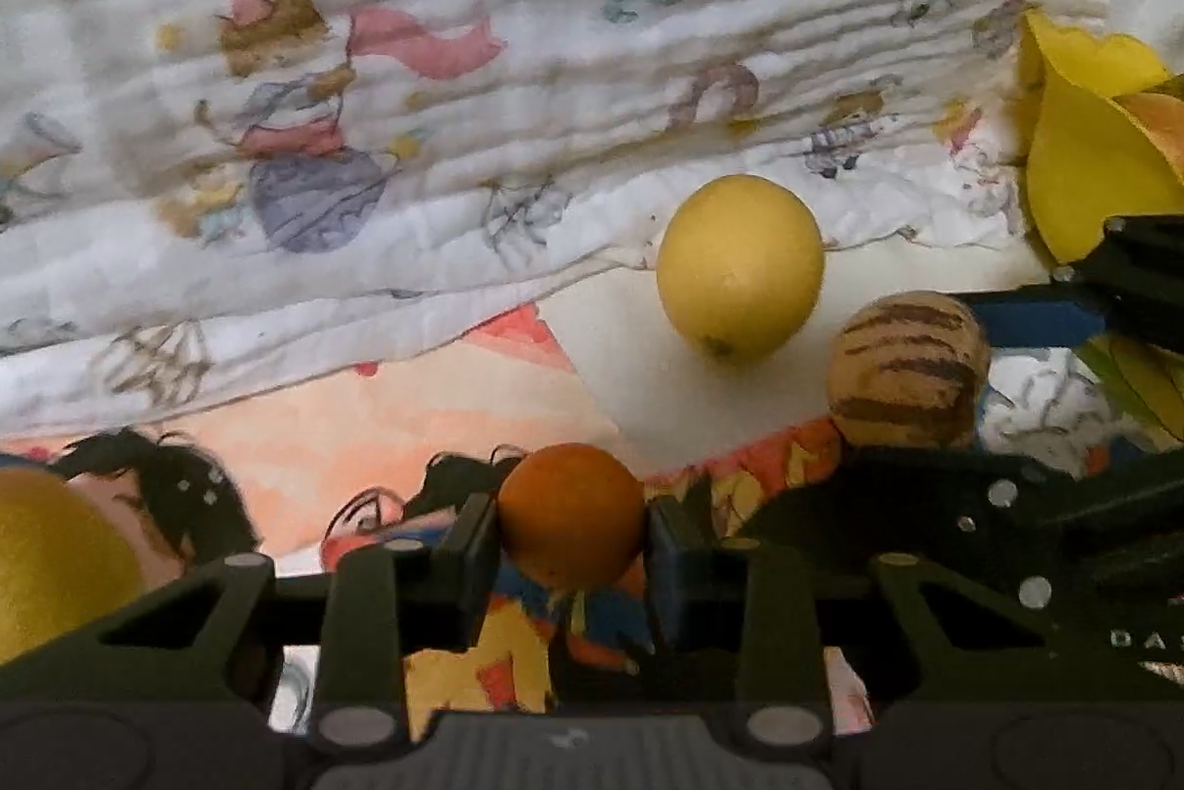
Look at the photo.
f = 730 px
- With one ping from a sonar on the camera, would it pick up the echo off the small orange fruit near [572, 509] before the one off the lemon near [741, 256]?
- yes
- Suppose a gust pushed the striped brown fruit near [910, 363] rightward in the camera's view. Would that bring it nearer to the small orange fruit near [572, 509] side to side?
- no
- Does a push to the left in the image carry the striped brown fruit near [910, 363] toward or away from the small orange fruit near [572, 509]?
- toward
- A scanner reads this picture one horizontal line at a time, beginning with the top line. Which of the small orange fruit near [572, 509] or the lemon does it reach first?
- the lemon
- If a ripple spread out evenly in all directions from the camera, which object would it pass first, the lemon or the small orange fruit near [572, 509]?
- the small orange fruit
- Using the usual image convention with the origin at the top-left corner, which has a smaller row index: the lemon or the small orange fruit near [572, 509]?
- the lemon
